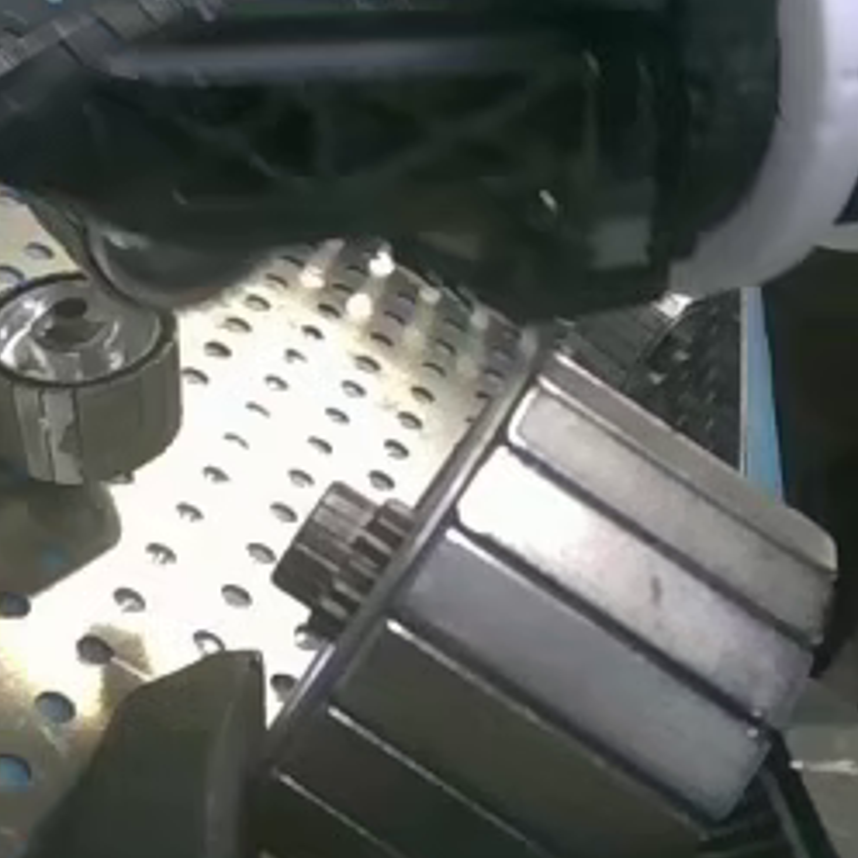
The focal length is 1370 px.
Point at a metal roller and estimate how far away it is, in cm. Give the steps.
Position in the image: (77, 364)
Endpoints: (65, 274), (91, 483)
Size in pixels = sqrt((91 - 65)**2 + (483 - 274)**2) = 211 px
True size ~ 3.7 cm
Depth = focal length * true size / size in pixels = 1370 * 3.7 / 211 = 24.0 cm
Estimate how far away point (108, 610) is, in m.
0.216
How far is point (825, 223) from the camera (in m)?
0.189
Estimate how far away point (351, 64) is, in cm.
14.8
